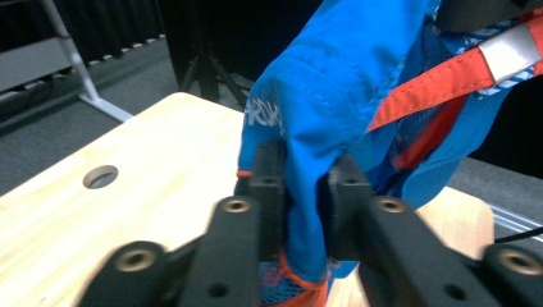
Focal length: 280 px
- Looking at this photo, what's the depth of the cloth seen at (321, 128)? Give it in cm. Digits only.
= 8.6
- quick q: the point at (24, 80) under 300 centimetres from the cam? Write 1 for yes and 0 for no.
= 1
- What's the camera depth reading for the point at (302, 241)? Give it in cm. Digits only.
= 8.4
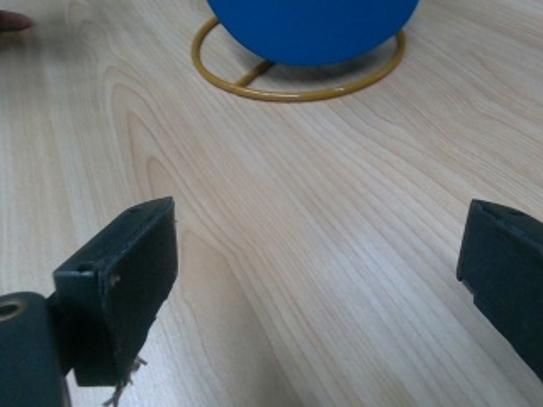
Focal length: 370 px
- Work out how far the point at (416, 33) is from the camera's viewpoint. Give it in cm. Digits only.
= 27.5
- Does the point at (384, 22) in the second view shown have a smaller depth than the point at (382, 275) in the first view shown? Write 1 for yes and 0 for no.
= 0
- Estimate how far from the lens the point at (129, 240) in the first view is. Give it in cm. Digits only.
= 33.9
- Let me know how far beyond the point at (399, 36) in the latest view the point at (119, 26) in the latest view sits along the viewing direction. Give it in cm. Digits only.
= 5.3
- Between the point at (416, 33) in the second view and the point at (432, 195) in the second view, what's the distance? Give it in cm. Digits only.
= 16.5
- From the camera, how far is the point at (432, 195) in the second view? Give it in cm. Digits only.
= 17.3
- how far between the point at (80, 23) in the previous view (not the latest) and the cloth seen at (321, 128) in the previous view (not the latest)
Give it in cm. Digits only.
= 228.7
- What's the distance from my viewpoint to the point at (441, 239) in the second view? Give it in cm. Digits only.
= 15.7
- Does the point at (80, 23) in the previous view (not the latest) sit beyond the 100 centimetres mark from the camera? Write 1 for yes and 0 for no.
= 1
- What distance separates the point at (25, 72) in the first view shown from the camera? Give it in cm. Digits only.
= 133.9
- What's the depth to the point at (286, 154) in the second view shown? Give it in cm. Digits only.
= 19.9
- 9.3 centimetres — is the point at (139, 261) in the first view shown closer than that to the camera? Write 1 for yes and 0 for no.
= 1
